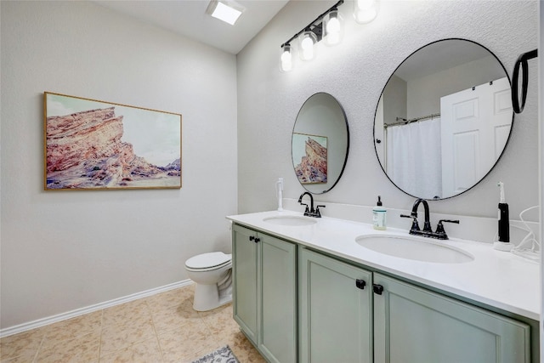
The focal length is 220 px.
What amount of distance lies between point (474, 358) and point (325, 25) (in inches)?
73.8

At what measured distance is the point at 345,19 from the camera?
60.9 inches

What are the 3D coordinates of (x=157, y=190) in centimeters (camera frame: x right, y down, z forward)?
(-121, 10, 233)

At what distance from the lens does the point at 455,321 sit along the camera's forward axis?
616 mm

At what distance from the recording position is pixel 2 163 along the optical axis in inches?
65.4

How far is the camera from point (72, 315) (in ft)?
6.24

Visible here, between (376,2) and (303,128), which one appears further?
(303,128)

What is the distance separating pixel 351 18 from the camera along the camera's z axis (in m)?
1.51

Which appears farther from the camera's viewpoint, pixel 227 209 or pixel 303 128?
pixel 227 209

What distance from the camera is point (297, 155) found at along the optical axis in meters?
1.96

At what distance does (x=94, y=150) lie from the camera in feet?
6.49

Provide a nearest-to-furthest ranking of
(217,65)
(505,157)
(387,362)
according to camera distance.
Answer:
(387,362) → (505,157) → (217,65)

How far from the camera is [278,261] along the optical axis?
1.23m

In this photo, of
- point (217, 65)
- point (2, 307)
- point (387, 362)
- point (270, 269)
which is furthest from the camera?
point (217, 65)

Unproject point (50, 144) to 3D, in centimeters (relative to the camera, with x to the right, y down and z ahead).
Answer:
(-182, -31, 180)

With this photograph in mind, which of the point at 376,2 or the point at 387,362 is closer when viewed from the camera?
the point at 387,362

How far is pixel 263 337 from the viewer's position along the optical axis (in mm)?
1366

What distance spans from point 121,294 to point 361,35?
118 inches

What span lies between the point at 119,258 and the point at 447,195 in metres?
2.66

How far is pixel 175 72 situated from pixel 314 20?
156 cm

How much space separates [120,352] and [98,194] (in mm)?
1305

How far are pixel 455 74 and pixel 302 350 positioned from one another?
158 centimetres

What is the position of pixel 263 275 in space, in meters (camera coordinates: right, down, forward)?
(-0.05, 0.58, 1.35)
